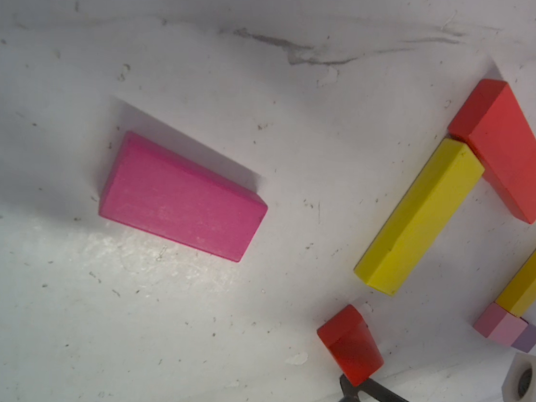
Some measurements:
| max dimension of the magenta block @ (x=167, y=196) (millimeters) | 59 |
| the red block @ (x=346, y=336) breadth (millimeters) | 29 |
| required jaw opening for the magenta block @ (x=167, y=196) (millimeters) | 30 |
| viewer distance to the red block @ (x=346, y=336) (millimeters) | 211 |
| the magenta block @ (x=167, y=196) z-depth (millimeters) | 120 |
